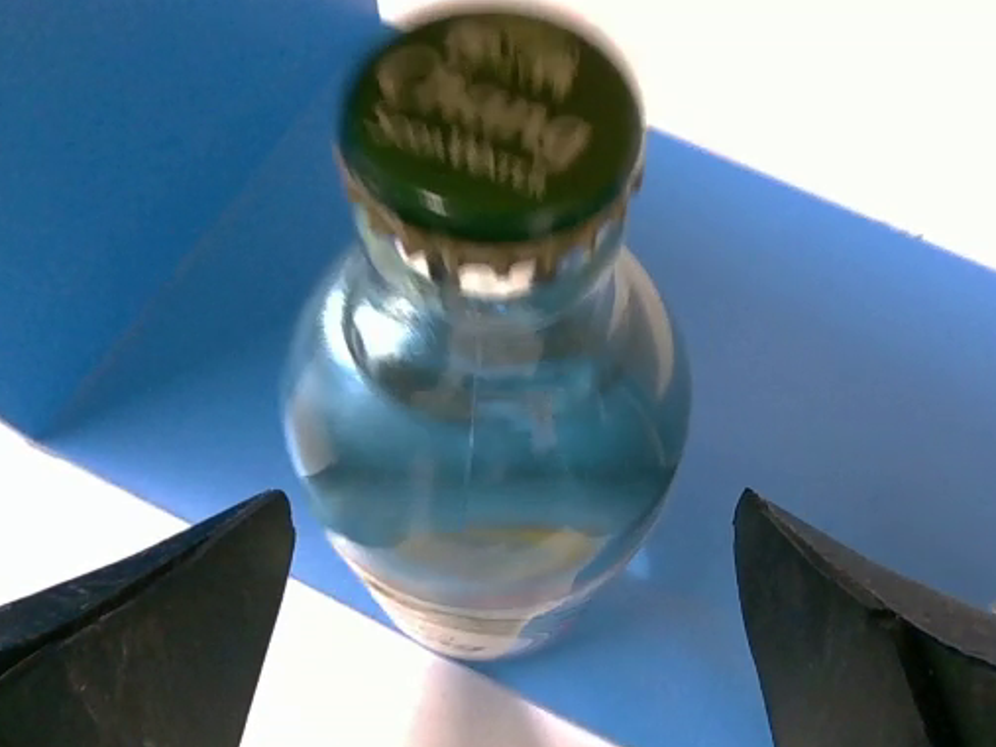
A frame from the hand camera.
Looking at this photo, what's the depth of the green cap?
approx. 2.5 in
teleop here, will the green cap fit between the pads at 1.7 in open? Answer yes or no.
yes
